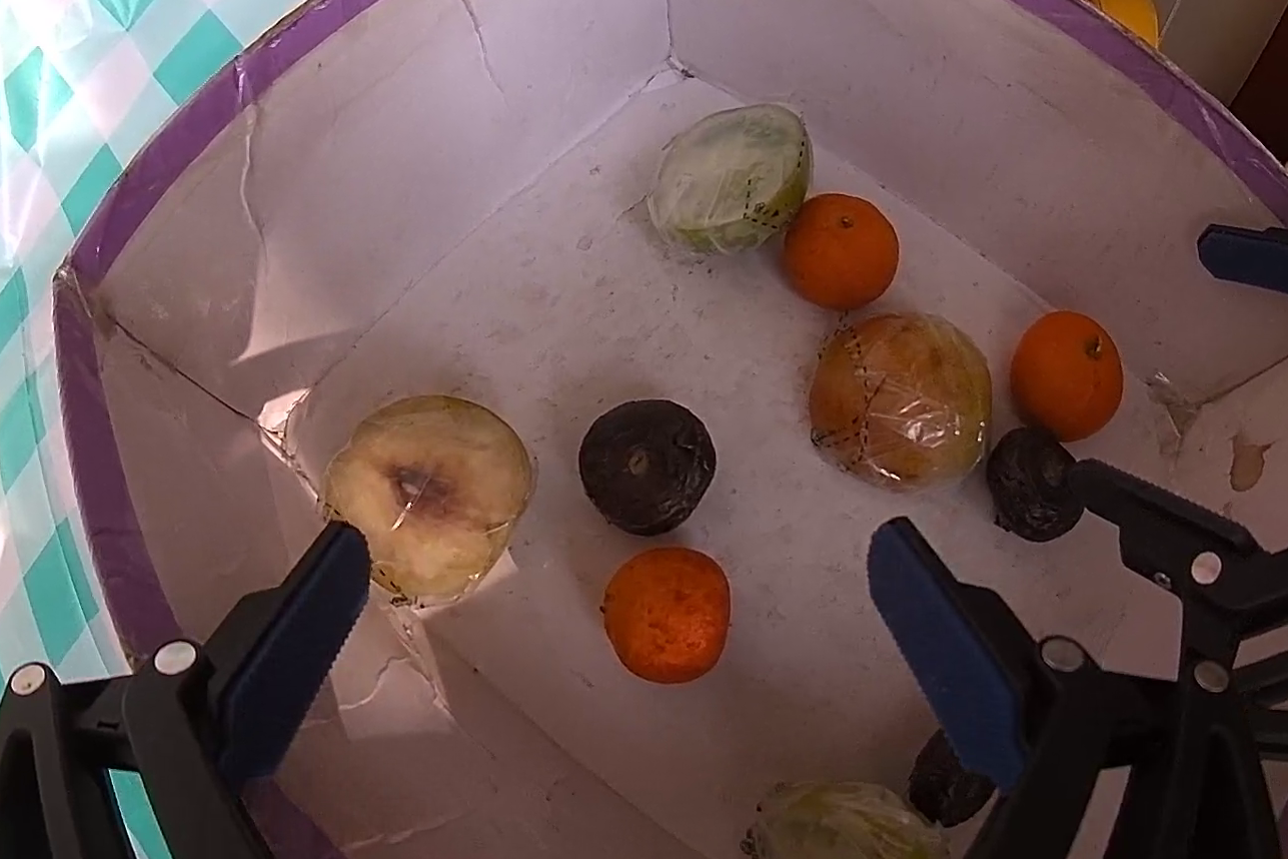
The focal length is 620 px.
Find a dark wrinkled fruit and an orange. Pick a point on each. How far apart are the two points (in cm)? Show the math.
Dark wrinkled fruit: pixel (649, 459), depth ≈ 17.0 cm
Orange: pixel (843, 250), depth ≈ 18.8 cm
Difference in the image plane ≈ 8.9 cm
Depth difference = 18.8 - 17.0 = 1.8 cm
Straight-line distance = √(difference in the image plane² + depth difference²) = √(8.9² + 1.8²) = 9.1 cm
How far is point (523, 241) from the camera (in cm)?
23.0
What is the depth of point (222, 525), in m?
0.118
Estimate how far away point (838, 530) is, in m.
0.179
